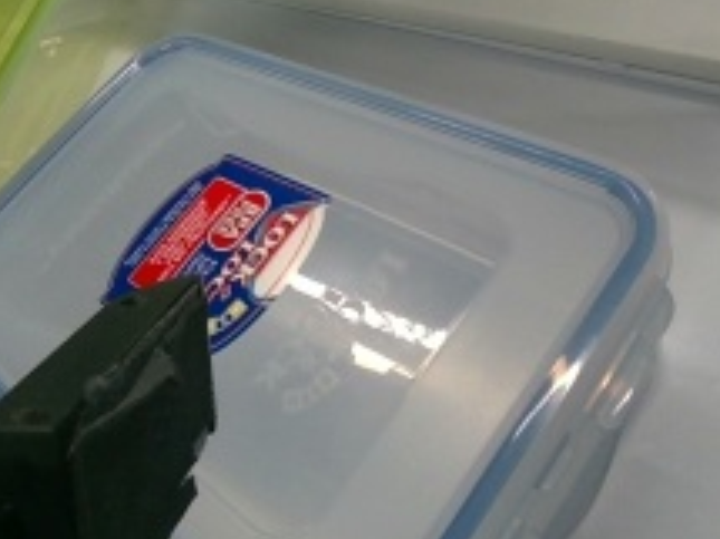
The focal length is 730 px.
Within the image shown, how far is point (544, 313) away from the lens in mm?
142

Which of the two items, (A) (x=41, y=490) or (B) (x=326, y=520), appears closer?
(A) (x=41, y=490)

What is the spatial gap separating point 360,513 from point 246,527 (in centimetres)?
2.4

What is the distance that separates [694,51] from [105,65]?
30.1 centimetres

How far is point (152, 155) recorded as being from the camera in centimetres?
21.8

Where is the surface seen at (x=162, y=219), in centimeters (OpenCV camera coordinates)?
(-5.2, -1.3, 19.9)

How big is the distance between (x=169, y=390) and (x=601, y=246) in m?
0.096

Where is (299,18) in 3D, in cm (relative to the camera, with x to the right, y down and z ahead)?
(-2.8, -12.0, 35.4)

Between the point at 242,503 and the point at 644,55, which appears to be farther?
the point at 644,55

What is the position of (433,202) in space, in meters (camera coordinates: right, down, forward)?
(0.017, -0.015, 0.166)

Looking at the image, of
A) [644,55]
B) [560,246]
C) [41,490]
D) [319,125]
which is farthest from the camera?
[644,55]

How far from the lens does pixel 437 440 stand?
13.6cm

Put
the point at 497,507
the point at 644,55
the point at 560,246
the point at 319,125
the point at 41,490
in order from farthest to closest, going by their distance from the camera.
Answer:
1. the point at 644,55
2. the point at 319,125
3. the point at 560,246
4. the point at 497,507
5. the point at 41,490

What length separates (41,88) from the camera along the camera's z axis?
41.3 cm

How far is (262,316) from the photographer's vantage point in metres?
0.165

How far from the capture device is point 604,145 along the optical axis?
0.792ft

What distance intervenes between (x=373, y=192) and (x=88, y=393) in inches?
4.38

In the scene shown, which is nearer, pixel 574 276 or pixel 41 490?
pixel 41 490

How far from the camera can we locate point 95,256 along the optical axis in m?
0.202

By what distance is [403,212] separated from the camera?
16.7 centimetres

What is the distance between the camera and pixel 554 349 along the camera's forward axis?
0.451ft

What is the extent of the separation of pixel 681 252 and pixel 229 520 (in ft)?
0.485

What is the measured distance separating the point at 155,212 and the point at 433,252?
0.274 ft
